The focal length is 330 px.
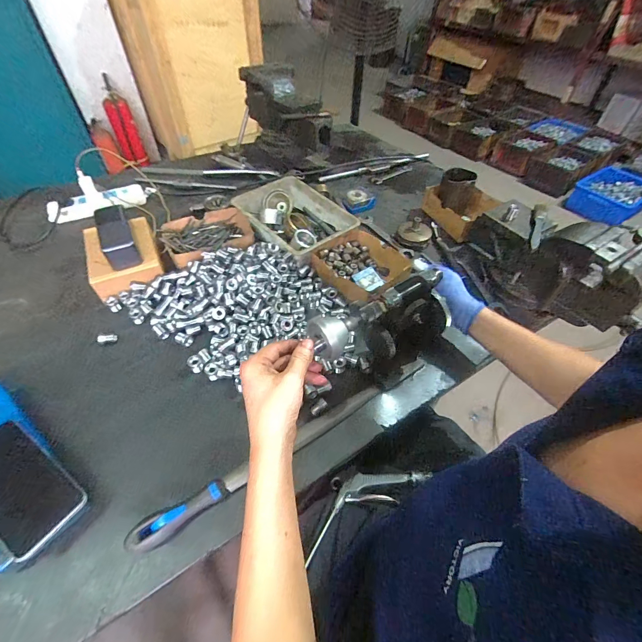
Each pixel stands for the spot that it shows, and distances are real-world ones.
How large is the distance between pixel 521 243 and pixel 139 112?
2.267 meters

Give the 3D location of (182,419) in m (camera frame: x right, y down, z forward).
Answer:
(-0.203, 0.143, 0.486)

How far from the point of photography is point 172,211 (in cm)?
81.6

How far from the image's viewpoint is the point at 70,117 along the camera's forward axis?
1.779 m

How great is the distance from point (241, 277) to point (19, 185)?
6.711ft

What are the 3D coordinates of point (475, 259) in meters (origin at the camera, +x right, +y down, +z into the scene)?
(0.338, -0.134, 0.728)

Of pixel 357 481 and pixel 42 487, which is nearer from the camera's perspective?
pixel 42 487

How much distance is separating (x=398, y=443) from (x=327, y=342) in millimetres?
336

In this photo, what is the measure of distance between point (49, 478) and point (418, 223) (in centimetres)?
76.7

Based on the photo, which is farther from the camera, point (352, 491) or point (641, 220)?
point (641, 220)

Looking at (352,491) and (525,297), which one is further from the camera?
(525,297)

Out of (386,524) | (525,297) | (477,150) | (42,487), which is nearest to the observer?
(42,487)

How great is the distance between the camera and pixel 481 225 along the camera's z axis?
682 millimetres

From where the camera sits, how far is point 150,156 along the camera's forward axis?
2134 mm

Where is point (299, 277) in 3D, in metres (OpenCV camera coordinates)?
(-0.042, -0.085, 0.657)

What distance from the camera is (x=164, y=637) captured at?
0.710 m

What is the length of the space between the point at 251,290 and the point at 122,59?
197.4cm

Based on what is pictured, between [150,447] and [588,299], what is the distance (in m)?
0.742

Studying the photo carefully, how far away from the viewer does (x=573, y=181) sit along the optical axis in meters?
2.154

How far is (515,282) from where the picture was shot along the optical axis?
0.646m

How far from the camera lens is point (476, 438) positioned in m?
1.094

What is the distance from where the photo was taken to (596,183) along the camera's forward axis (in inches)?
82.57

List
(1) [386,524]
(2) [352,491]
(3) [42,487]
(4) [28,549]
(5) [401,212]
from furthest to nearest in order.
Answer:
1. (5) [401,212]
2. (2) [352,491]
3. (1) [386,524]
4. (3) [42,487]
5. (4) [28,549]
